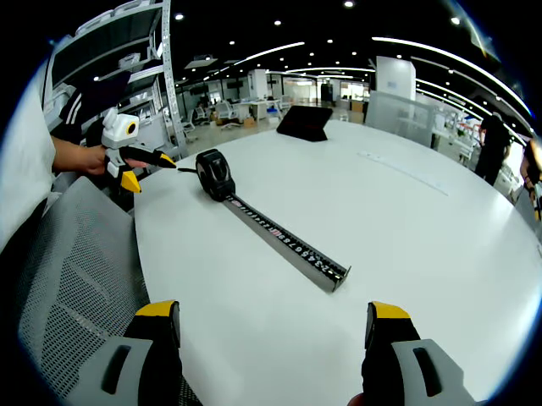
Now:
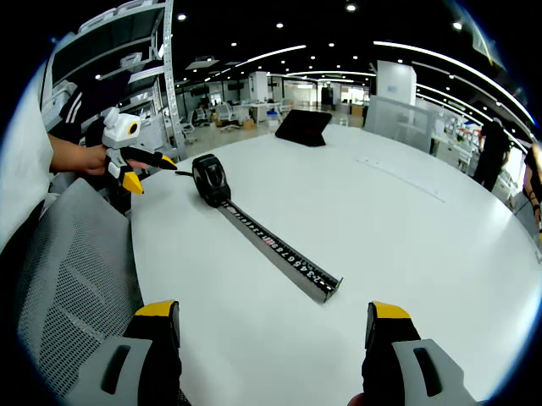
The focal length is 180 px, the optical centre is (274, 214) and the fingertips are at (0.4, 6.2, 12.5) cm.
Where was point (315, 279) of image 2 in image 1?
[323, 268]
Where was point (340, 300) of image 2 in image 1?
[348, 290]
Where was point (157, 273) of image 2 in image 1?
[163, 269]
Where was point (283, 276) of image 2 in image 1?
[290, 266]
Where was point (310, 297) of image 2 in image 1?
[318, 286]
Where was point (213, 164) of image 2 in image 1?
[218, 158]
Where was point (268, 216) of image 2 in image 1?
[273, 209]
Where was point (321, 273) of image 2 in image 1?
[329, 263]
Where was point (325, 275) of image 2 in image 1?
[333, 264]
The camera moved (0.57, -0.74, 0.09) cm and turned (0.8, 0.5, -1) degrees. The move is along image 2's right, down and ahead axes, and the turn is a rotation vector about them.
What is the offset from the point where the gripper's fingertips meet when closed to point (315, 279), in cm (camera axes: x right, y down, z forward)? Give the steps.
Match in image 1: (323, 268)
Lens distortion: small
Without the rotation = (323, 268) rotated by (-0.8, -0.5, 1) degrees = (321, 271)
Shift in y = 271 - 279 = -8 px, too small to triangulate
Estimated depth ≈ 17.7 cm
Right of the camera ≈ 4.4 cm
Down from the camera ≈ 6.9 cm
Offset = (right, down, depth) - fingertips = (4.4, 6.9, 17.7) - (0.4, 6.2, 12.5) = (4.0, 0.7, 5.2) cm
Is that point where the fingertips would close? no
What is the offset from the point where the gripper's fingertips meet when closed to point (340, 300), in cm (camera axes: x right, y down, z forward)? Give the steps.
Match in image 1: (348, 290)
Lens distortion: too large to triangulate
Estimated depth ≈ 16.2 cm
Right of the camera ≈ 6.9 cm
Down from the camera ≈ 9.0 cm
Offset = (right, down, depth) - fingertips = (6.9, 9.0, 16.2) - (0.4, 6.2, 12.5) = (6.5, 2.8, 3.7) cm
Is that point where the fingertips would close? no
